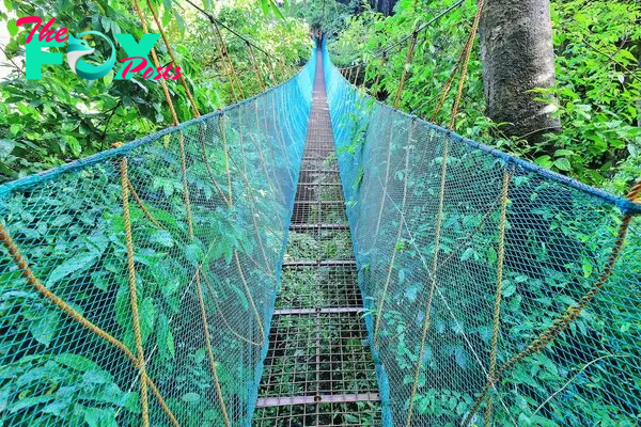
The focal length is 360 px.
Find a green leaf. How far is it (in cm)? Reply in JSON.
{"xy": [72, 267], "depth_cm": 110.1}
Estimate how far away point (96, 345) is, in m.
1.121
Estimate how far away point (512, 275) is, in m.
1.433
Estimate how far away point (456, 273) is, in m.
1.634
